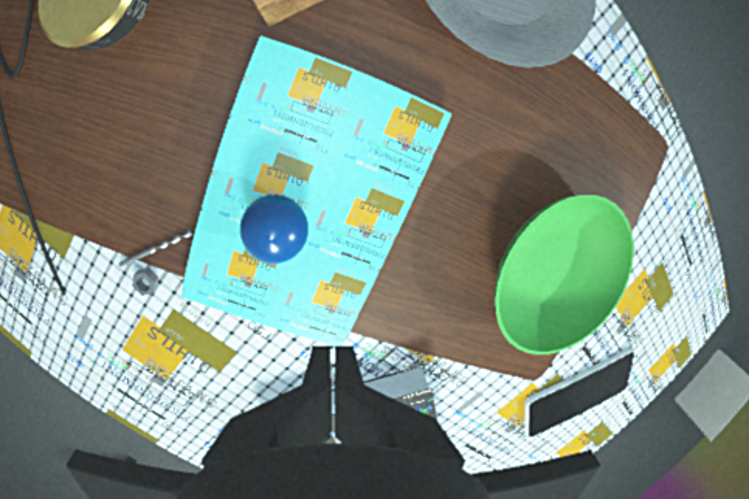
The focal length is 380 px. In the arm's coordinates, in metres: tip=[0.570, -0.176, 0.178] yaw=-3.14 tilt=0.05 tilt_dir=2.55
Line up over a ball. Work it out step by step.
Ball: at (273, 228)
Spot straight below the gripper: (323, 220)
Offset right in the picture ≈ -0.029 m
Offset up in the picture ≈ 0.009 m (measured in the arm's xy plane; from this camera angle, the point appears below the landing spot)
Picture right, in the arm's axes = (cos(yaw), sin(yaw)) = (cos(-3.14), sin(-3.14)) = (-1.000, -0.002)
Picture up, in the arm's axes = (-sin(yaw), cos(yaw)) = (0.002, -1.000)
Move = offset right · picture right + offset up · picture up = -0.029 · (-1.000, -0.002) + 0.009 · (0.002, -1.000) = (0.029, -0.009) m
New position = tip + move = (0.570, -0.176) + (0.029, -0.009) = (0.599, -0.185) m
Distance to move = √(0.029² + (-0.009)²) = 0.030 m
Lined up already (within 0.02 m)? 0.030 ≥ 0.02, so no
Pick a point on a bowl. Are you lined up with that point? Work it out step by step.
Bowl: at (563, 273)
Spot straight below the gripper: (323, 220)
Offset right in the picture ≈ 0.213 m
Offset up in the picture ≈ -0.051 m
Picture right, in the arm's axes = (cos(yaw), sin(yaw)) = (cos(-3.14), sin(-3.14)) = (-1.000, -0.002)
Picture up, in the arm's axes = (-sin(yaw), cos(yaw)) = (0.002, -1.000)
Move = offset right · picture right + offset up · picture up = 0.213 · (-1.000, -0.002) + (-0.051) · (0.002, -1.000) = (-0.213, 0.051) m
New position = tip + move = (0.570, -0.176) + (-0.213, 0.051) = (0.357, -0.125) m
Distance to move = √((-0.213)² + 0.051²) = 0.219 m
Lined up (within 0.02 m)? 0.219 ≥ 0.02, so no
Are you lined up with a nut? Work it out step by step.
Nut: at (141, 284)
Spot straight below the gripper: (323, 220)
Offset right in the picture ≈ -0.150 m
Offset up in the picture ≈ -0.055 m
Picture right, in the arm's axes = (cos(yaw), sin(yaw)) = (cos(-3.14), sin(-3.14)) = (-1.000, -0.002)
Picture up, in the arm's axes = (-sin(yaw), cos(yaw)) = (0.002, -1.000)
Move = offset right · picture right + offset up · picture up = -0.150 · (-1.000, -0.002) + (-0.055) · (0.002, -1.000) = (0.150, 0.055) m
New position = tip + move = (0.570, -0.176) + (0.150, 0.055) = (0.720, -0.121) m
Distance to move = √(0.150² + 0.055²) = 0.160 m
Lined up (within 0.02 m)? 0.160 ≥ 0.02, so no
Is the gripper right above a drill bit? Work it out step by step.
Drill bit: at (154, 248)
Spot straight below the gripper: (323, 220)
Offset right in the picture ≈ -0.131 m
Offset up in the picture ≈ -0.024 m
Picture right, in the arm's axes = (cos(yaw), sin(yaw)) = (cos(-3.14), sin(-3.14)) = (-1.000, -0.002)
Picture up, in the arm's axes = (-sin(yaw), cos(yaw)) = (0.002, -1.000)
Move = offset right · picture right + offset up · picture up = -0.131 · (-1.000, -0.002) + (-0.024) · (0.002, -1.000) = (0.131, 0.024) m
New position = tip + move = (0.570, -0.176) + (0.131, 0.024) = (0.701, -0.152) m
Distance to move = √(0.131² + 0.024²) = 0.133 m
Lined up (within 0.02 m)? 0.133 ≥ 0.02, so no
